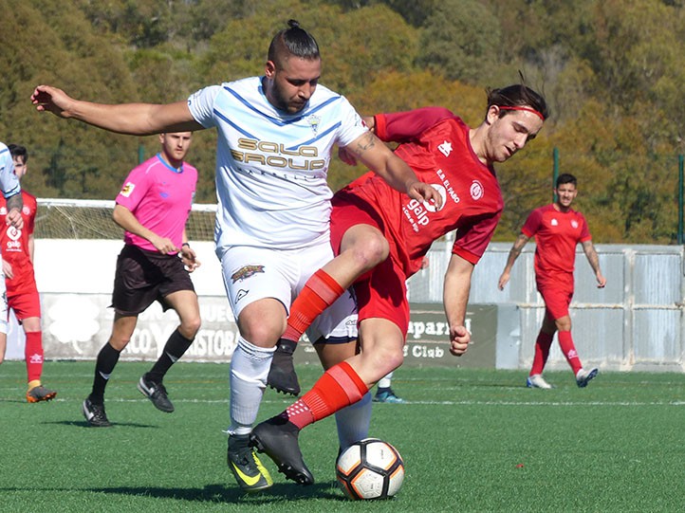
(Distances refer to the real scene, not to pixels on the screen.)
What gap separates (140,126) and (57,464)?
9.28 feet

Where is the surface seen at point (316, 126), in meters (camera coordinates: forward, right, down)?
(11.41, -0.12, -0.58)

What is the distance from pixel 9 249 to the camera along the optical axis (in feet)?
80.9

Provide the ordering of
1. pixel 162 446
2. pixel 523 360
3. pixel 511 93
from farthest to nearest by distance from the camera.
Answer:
pixel 523 360 > pixel 162 446 > pixel 511 93

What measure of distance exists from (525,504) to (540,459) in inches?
138

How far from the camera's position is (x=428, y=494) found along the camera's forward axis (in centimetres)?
1157

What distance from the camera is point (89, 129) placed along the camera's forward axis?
7712cm

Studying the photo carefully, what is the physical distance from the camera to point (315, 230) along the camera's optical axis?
11656 mm

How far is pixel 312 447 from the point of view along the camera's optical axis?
51.4 ft

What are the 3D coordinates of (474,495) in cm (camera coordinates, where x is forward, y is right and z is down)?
(1145, 59, 106)

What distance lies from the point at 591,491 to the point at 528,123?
2020 mm

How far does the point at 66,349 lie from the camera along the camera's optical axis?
1448 inches

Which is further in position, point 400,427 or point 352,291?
point 400,427

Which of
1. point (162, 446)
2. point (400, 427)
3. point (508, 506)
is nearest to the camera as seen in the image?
point (508, 506)

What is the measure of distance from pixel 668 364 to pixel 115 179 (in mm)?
10718

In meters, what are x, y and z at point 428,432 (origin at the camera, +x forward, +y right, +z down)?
(17.70, 0.59, 1.21)

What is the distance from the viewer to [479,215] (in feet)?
41.7

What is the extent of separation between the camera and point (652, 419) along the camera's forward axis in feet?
65.7

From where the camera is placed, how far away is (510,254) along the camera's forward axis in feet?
98.7

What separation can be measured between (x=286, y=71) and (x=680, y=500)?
2.53m

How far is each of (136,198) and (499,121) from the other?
22.5 feet

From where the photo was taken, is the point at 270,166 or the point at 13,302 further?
the point at 13,302
